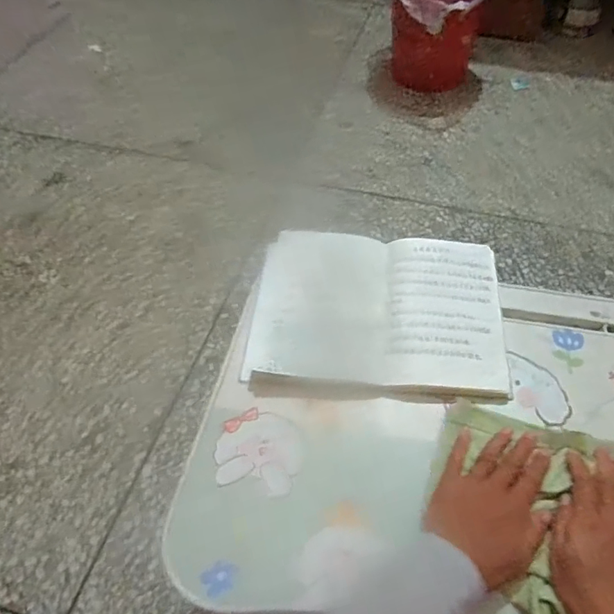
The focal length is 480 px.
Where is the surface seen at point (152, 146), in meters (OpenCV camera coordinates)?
(-0.326, -0.345, 1.106)

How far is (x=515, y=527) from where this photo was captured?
1.307ft

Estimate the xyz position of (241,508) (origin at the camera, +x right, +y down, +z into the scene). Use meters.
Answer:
(-0.059, 0.187, 0.449)

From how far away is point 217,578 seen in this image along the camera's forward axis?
414mm

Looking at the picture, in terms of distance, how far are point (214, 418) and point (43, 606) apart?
1.236ft

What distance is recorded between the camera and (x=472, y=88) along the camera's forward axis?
117.5 cm

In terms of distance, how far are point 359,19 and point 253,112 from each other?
0.427m

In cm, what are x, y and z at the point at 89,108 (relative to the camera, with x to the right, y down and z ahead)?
(-49.3, -45.4, 119.6)

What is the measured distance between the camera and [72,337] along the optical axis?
865 millimetres

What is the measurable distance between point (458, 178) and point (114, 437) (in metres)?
0.820

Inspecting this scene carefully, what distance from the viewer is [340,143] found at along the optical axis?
110.6cm

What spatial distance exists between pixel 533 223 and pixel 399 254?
50.3 centimetres

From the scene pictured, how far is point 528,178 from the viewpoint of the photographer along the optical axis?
1000mm

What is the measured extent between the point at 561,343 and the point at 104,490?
648 mm

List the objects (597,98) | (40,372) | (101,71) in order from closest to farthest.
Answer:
(40,372)
(597,98)
(101,71)

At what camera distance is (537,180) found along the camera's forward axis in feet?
3.264

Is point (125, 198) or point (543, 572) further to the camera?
point (125, 198)

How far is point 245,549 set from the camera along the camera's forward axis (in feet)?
1.409

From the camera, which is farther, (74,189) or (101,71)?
(101,71)

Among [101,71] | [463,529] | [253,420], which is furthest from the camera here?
[101,71]

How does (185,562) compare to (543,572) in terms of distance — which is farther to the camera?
(185,562)

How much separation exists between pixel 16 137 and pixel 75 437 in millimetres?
734

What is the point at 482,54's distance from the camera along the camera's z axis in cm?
119.6
